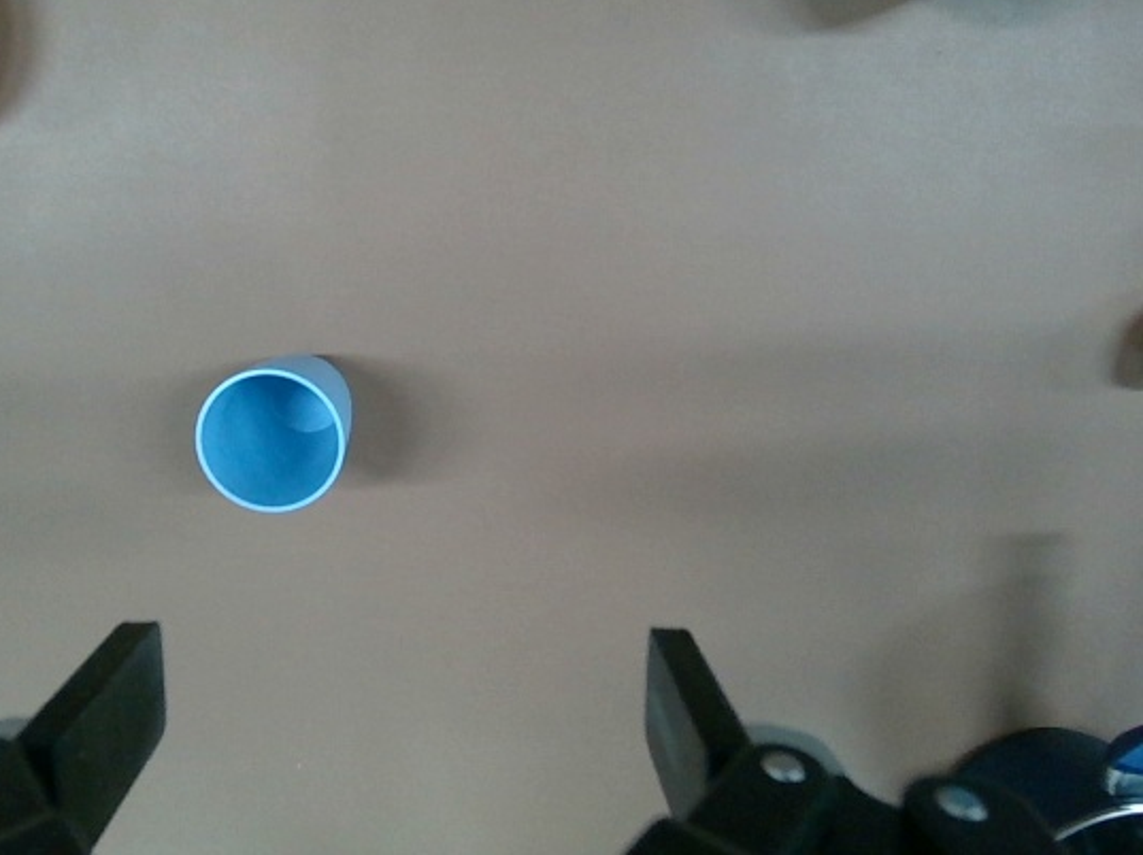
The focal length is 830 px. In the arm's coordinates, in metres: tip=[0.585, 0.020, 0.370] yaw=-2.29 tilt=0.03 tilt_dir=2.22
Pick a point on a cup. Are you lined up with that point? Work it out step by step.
Cup: at (275, 424)
Spot straight below the gripper: (448, 355)
Error right in the image ≈ -0.109 m
Error up in the image ≈ -0.040 m
Image right, in the arm's axes = (cos(yaw), sin(yaw)) = (cos(-2.29), sin(-2.29)) = (-0.659, -0.752)
Image up, in the arm's axes = (-sin(yaw), cos(yaw)) = (0.752, -0.659)
Move = error right × image right + error up × image up = -0.109 × (-0.659, -0.752) + (-0.040) × (0.752, -0.659) = (0.042, 0.108) m
Goal = tip + move = (0.585, 0.020) + (0.042, 0.108) = (0.627, 0.128) m
Distance to move = √(0.042² + 0.108²) = 0.116 m
Lined up (within 0.02 m)? 0.116 ≥ 0.02, so no
